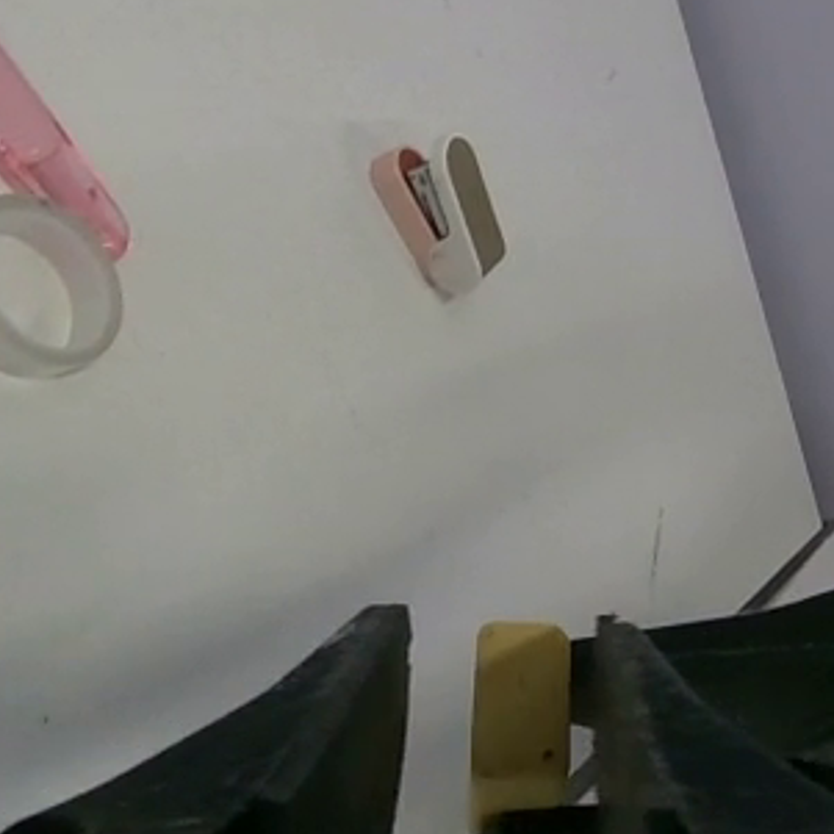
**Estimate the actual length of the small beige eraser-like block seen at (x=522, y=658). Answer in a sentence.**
It measures roughly 25 mm.

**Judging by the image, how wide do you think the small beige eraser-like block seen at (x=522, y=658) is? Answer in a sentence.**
My estimate is 13 mm.

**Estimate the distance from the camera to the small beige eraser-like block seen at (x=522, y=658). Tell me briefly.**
150 mm or so.

